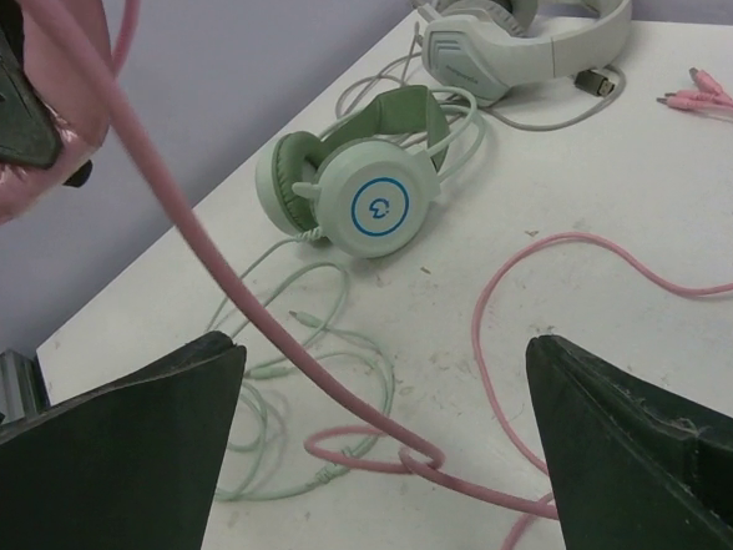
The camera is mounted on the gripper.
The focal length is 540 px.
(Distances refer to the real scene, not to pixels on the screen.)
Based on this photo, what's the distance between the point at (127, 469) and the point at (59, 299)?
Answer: 0.729 metres
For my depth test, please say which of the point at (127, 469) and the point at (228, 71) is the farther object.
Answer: the point at (228, 71)
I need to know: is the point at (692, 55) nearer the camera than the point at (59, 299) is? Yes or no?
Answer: yes
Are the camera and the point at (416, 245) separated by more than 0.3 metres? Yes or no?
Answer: yes
